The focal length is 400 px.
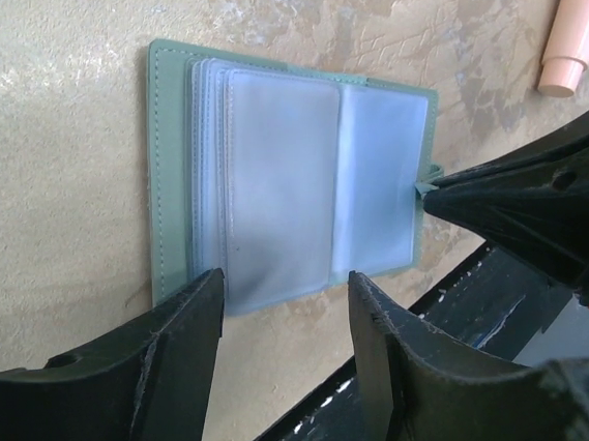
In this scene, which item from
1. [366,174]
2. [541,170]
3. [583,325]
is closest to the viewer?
[541,170]

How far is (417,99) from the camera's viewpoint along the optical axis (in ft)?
0.690

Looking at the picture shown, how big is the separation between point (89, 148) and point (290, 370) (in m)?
0.139

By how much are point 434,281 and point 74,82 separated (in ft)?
0.750

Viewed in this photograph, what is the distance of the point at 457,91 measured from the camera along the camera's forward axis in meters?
0.245

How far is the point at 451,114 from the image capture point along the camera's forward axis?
9.68 inches

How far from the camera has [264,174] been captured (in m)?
0.164

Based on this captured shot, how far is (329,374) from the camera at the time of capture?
0.730 feet

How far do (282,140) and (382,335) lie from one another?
0.099 m

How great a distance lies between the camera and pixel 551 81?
284 mm

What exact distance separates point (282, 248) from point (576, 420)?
14.6 cm

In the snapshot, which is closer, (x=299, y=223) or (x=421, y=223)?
(x=299, y=223)

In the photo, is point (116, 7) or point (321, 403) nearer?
point (116, 7)

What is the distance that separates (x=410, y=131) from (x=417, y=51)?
4.9 cm

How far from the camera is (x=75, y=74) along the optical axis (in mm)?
130

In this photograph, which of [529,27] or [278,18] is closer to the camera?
[278,18]

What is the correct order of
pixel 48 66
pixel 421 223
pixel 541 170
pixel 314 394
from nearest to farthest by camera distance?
pixel 48 66 → pixel 541 170 → pixel 314 394 → pixel 421 223

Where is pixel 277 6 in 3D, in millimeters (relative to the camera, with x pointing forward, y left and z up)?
(166, 7, 89)

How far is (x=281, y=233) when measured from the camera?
17.3 centimetres

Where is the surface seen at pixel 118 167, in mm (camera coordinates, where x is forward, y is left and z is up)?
(142, 62, 19)

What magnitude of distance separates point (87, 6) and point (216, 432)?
0.177 metres

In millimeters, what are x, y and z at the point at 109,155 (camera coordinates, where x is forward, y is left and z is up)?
(140, 64, 22)

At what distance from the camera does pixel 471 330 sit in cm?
29.7
